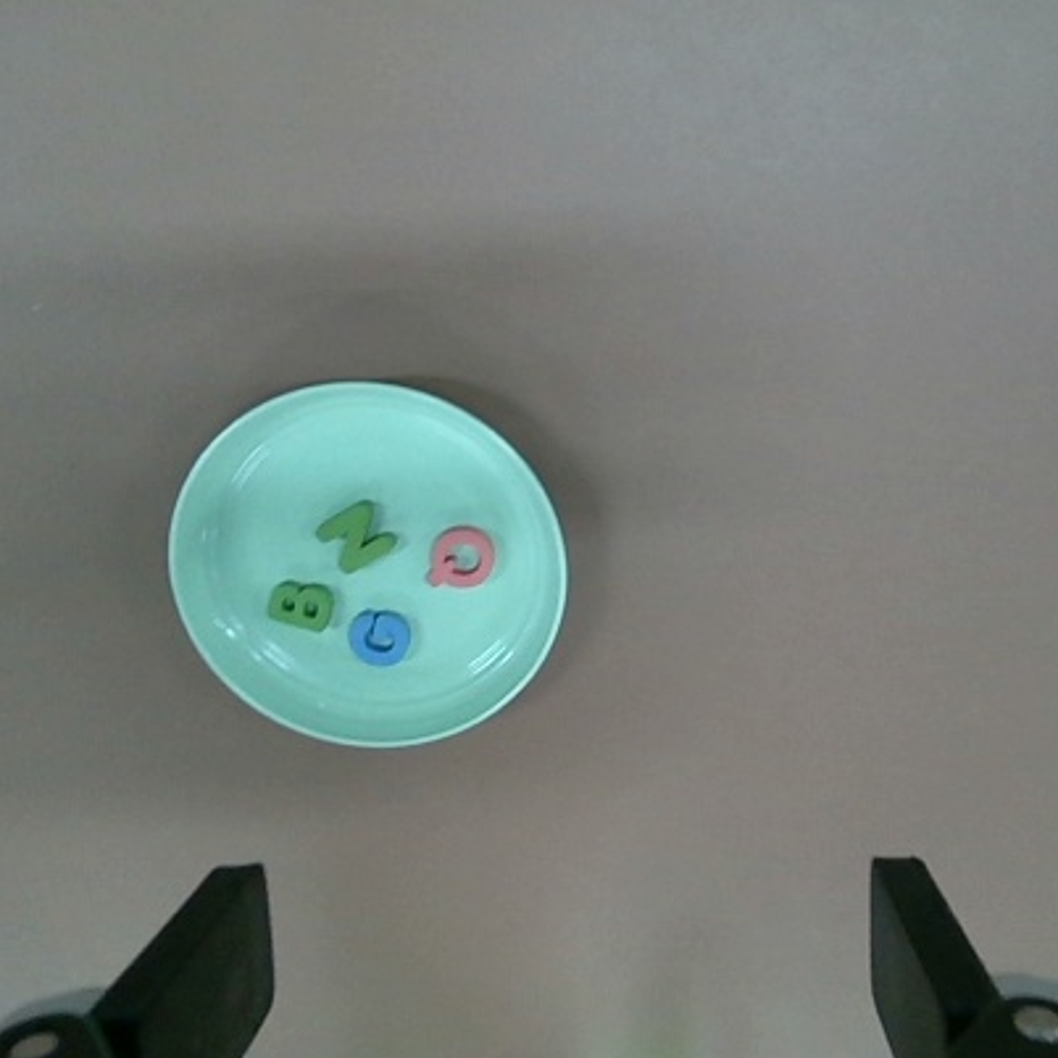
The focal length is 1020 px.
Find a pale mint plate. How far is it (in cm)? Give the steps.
Position in the image: (364, 543)
Edges: (169, 564), (564, 564)
Apparent span = 564 - 169 = 395 px
True span ≈ 19.7 cm
Distance from the camera = focal length · true span / apparent span = 1020 · 19.7 / 395 = 50.9 cm
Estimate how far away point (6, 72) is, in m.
0.458
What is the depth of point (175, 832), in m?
0.586
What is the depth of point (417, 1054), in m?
0.643
